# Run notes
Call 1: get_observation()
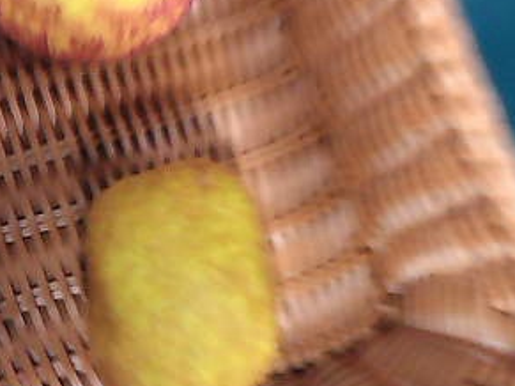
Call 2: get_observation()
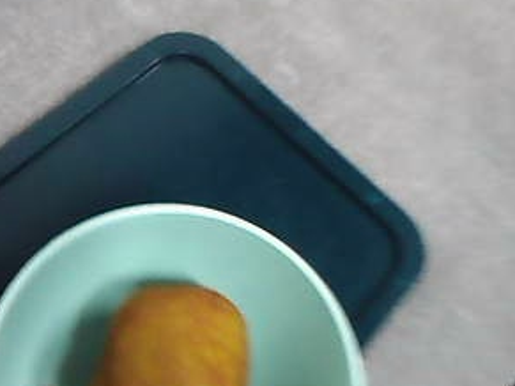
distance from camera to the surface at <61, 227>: 326 millimeters
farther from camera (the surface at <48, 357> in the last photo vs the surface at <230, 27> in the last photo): the surface at <230, 27> in the last photo
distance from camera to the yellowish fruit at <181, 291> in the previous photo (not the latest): 211 millimeters
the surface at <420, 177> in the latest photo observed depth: 388 millimeters
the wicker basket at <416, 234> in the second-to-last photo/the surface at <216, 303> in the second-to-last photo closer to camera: the surface at <216, 303> in the second-to-last photo
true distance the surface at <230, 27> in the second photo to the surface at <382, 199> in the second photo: 114 millimeters
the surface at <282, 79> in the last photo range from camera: 392 millimeters
